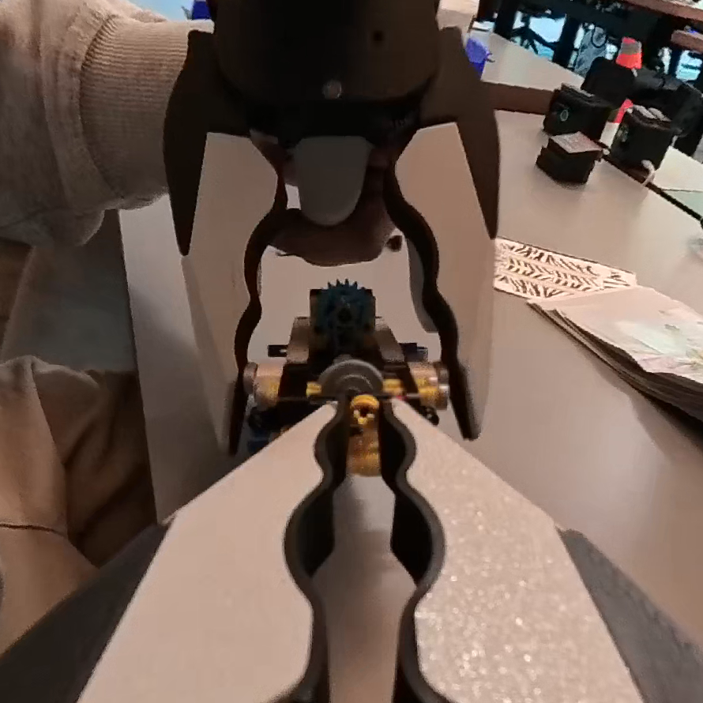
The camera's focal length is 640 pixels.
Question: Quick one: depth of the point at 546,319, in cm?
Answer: Close to 45.6 centimetres.

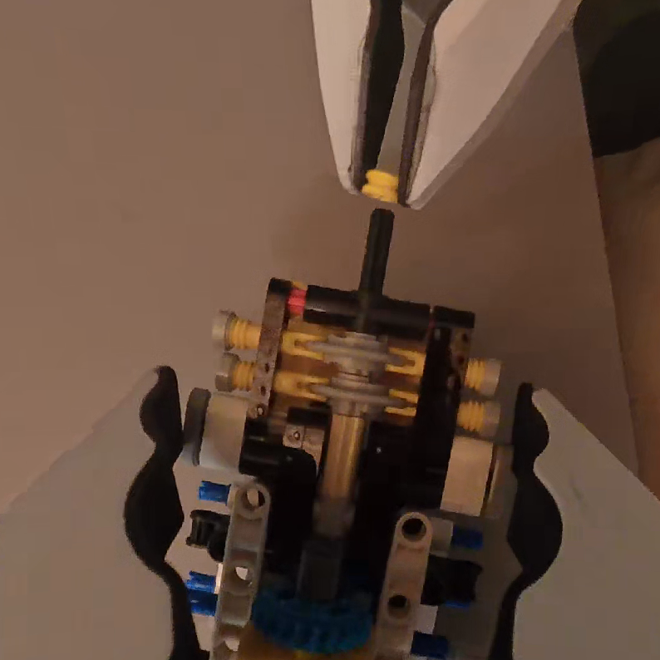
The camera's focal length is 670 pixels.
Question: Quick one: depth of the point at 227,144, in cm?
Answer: Close to 23.1 centimetres.

